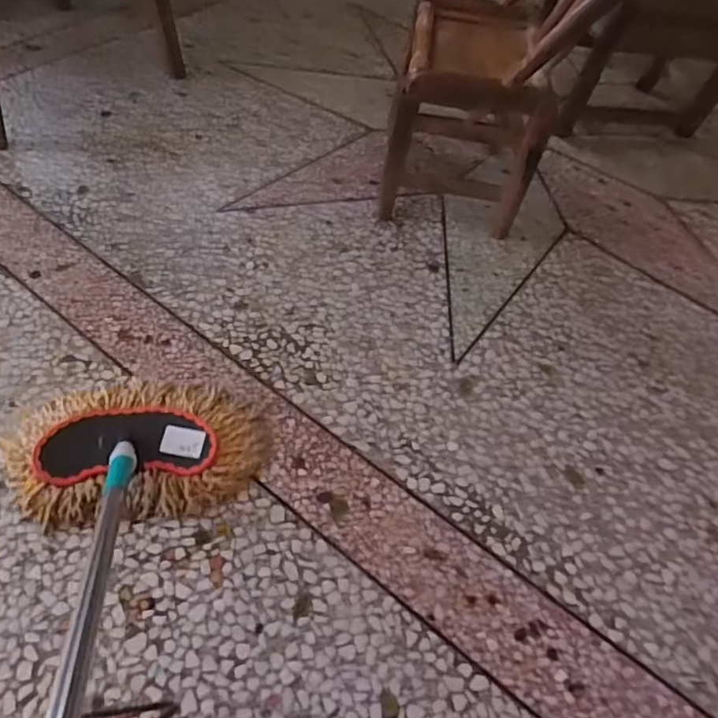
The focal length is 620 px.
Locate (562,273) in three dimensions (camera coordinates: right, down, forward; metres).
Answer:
(0.392, -0.170, 1.291)

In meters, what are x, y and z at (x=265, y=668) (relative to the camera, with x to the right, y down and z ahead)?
(-0.114, 0.368, 0.730)

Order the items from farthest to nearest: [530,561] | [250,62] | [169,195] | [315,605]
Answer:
[250,62]
[169,195]
[530,561]
[315,605]

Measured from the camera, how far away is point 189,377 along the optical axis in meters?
0.971

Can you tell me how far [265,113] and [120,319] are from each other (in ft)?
2.519

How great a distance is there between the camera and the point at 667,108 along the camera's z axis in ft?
5.847

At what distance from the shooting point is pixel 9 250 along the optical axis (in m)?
1.091

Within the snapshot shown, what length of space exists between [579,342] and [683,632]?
492 millimetres

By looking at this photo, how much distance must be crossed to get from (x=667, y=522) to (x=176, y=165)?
45.34 inches

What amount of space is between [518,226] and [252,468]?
32.62 inches

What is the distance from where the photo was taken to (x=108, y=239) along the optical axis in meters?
1.163

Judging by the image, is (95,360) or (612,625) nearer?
(612,625)

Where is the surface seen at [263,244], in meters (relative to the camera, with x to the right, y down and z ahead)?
(-0.194, -0.227, 1.218)

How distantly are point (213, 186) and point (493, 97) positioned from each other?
588mm

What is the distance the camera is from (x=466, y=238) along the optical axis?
4.348ft

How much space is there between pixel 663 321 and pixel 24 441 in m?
1.119

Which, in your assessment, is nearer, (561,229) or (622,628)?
(622,628)

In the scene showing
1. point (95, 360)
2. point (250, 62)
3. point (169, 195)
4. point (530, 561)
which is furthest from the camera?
point (250, 62)

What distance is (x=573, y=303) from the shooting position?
1227mm

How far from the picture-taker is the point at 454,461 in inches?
38.04

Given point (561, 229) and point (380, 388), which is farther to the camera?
point (561, 229)

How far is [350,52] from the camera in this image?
6.057 feet

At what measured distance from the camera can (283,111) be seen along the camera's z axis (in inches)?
61.29
